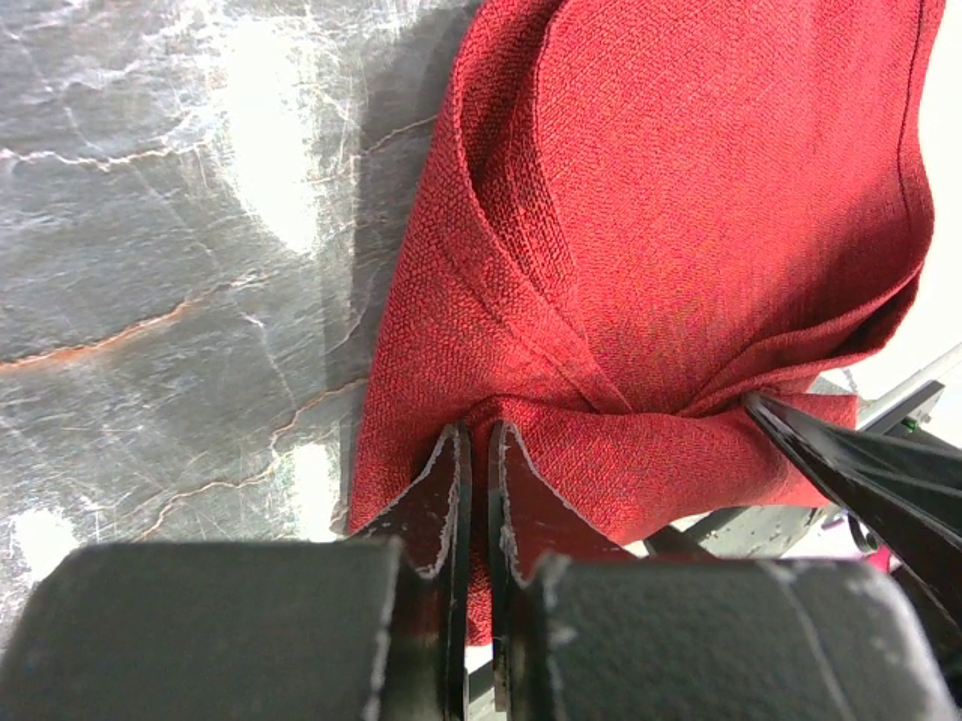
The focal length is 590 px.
The napkin located at <677, 226> sits 8.3 centimeters from the gripper's fingertips.
